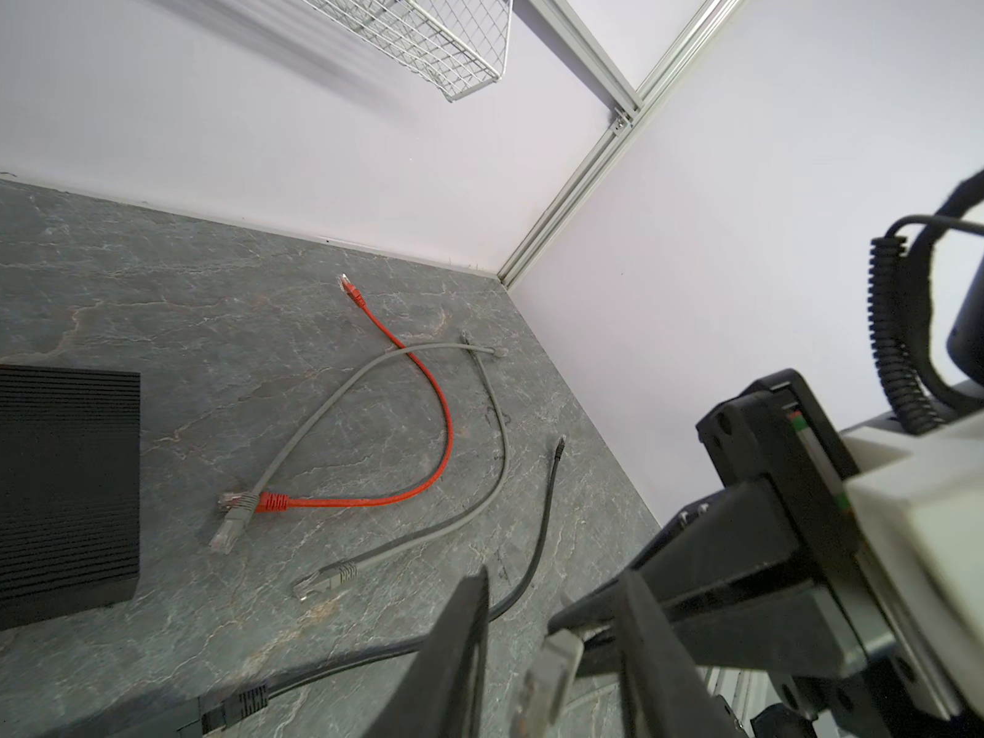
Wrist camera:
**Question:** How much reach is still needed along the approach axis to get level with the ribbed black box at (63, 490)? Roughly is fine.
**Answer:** 12cm

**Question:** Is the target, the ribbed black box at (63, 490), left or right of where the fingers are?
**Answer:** left

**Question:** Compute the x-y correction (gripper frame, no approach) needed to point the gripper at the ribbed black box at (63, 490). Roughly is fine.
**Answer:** 27cm left and 8cm down

